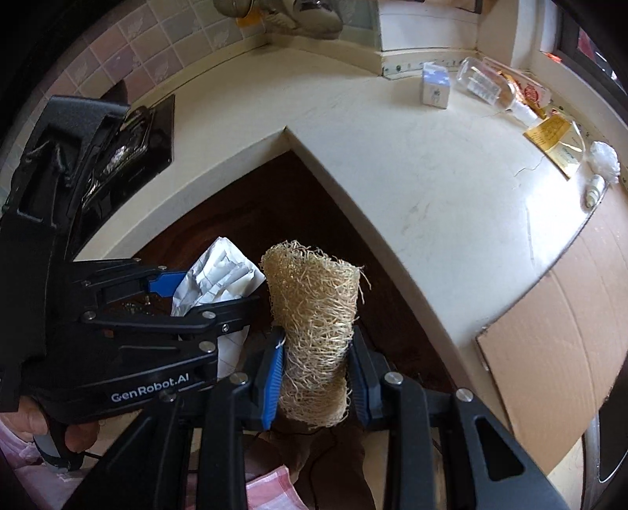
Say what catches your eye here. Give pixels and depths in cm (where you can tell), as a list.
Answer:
- black stove (130,153): 31.5 cm
- small white-blue carton (436,88): 19.8 cm
- yellow packet (554,141)
- crumpled white wad (605,157)
- cardboard sheet (557,337)
- paper (220,279): 14.5 cm

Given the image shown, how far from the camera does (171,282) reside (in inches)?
5.74

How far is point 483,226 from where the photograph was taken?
15.8 cm

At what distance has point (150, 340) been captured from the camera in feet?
0.27

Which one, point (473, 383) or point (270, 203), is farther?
point (270, 203)

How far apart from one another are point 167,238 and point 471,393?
0.40 metres

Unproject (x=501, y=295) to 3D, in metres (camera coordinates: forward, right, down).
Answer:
(0.137, 0.137, 0.019)

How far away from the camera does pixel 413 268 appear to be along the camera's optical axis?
159 mm

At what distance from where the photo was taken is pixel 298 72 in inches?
12.44

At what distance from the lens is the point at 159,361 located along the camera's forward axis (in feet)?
0.24

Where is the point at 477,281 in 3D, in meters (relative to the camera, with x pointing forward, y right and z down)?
(0.145, 0.118, 0.009)

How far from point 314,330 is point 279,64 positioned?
0.52 metres

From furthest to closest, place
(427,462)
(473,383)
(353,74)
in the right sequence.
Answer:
(353,74) → (473,383) → (427,462)

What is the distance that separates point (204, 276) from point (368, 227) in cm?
12.5

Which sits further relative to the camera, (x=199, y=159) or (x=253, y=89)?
(x=253, y=89)

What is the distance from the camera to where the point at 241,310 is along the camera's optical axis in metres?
0.13

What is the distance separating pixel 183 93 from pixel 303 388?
679mm

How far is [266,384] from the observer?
0.245ft
